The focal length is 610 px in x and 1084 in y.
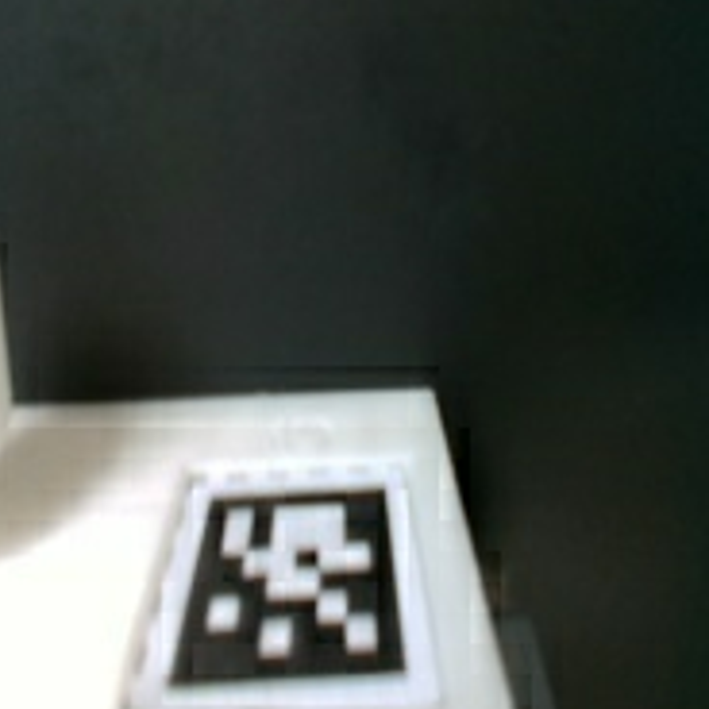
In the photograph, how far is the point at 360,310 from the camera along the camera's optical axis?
8.4 cm

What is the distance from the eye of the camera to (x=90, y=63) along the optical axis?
77mm

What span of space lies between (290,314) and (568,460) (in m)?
0.042

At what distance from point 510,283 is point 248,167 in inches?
1.44

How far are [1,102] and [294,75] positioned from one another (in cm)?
3.7

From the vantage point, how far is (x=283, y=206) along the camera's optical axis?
0.265 feet

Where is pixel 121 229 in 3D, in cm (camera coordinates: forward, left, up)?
(8.1, 3.1, 0.9)

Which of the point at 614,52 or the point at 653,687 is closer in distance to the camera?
the point at 614,52

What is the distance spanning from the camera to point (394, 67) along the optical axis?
0.077 meters

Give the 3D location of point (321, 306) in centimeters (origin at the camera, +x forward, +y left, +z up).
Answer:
(8.4, 0.5, 0.4)

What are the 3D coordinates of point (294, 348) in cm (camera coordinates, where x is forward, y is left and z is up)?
(8.5, 0.8, 0.0)

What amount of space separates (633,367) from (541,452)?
1.4 centimetres

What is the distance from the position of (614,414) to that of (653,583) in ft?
0.059

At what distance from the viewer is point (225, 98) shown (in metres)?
0.078

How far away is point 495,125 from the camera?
7.9cm

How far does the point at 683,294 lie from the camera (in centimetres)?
8.4

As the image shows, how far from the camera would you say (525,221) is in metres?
0.082

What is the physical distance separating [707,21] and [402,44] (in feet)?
0.127

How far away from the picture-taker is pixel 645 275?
0.084 meters
